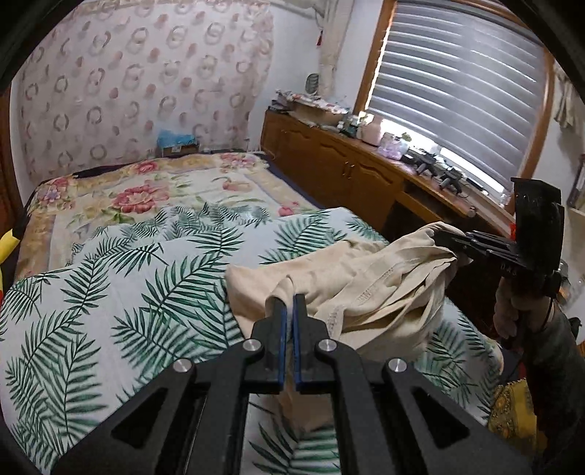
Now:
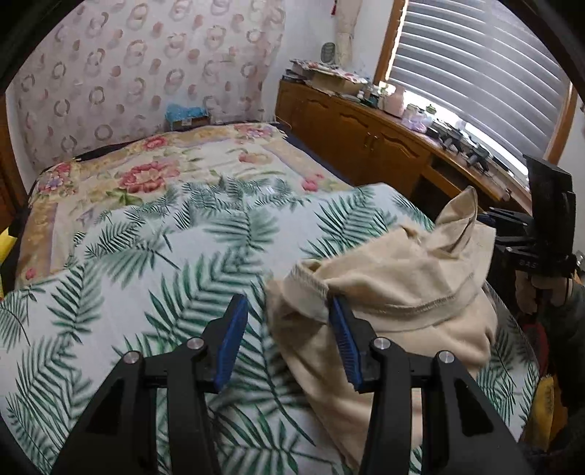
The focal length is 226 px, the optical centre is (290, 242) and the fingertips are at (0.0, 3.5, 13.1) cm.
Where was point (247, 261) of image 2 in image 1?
[217, 262]
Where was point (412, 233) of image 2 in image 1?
[354, 244]
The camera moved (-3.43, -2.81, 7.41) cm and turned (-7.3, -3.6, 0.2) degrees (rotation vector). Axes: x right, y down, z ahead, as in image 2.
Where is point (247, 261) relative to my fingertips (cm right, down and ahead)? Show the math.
Same point in image 1: (217, 262)
Lens distortion: small
Without the rotation = (217, 262) rotated by (7.3, 3.6, -0.2) degrees = (233, 233)
Shift in y = 233 - 261 = -28 px
Pixels from centre = 233 - 242 = -9 px
Depth = (focal length · move down - pixels from centre · move ahead) / shift = (226 · (-2.81) - (-9) · 7.41) / (-28) = (-635.06 - (-66.69)) / (-28) = -568.37 / (-28) = 20.3 cm
Right of the camera = (x - centre x) · depth / focal length = (247 - 290) · 20.3 / 226 = -3.9 cm
Down from the camera = (y - centre y) · depth / focal length = (261 - 242) · 20.3 / 226 = 1.7 cm
Offset = (right, down, depth) - fingertips = (-3.9, 1.7, 20.3) - (0.0, 3.5, 13.1) = (-3.9, -1.8, 7.2) cm
Between the fingers? no
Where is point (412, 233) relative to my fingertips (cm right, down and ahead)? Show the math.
Same point in image 1: (354, 244)
Lens distortion: too large to triangulate
Depth ≈ 25.0 cm
Right of the camera ≈ 15.1 cm
Down from the camera ≈ -1.1 cm
Offset = (right, down, depth) - fingertips = (15.1, -1.1, 25.0) - (0.0, 3.5, 13.1) = (15.1, -4.6, 11.9) cm
Between the fingers? no
